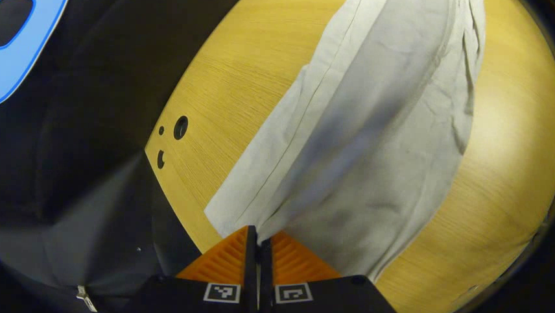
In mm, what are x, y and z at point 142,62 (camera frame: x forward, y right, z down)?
(328, -283, -220)

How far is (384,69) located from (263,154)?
192 mm

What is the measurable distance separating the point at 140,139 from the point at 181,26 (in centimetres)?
34.2

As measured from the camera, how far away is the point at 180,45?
0.381m

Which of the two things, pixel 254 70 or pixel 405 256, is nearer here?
pixel 405 256

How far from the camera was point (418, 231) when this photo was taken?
0.150m

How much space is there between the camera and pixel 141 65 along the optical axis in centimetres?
33.0

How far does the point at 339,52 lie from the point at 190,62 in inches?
15.36

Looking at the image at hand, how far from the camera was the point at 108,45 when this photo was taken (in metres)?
0.233

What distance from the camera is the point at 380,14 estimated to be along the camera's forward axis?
0.652ft

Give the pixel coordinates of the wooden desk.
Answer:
(513, 146)

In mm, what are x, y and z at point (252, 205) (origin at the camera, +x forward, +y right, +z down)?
(262, -31, 73)

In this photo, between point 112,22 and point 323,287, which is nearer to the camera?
point 323,287

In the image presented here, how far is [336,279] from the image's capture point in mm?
77

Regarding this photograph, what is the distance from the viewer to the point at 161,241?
1.514 feet

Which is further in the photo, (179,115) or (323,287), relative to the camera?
(179,115)

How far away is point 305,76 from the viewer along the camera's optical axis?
0.260m

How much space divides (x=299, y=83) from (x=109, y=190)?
0.526m
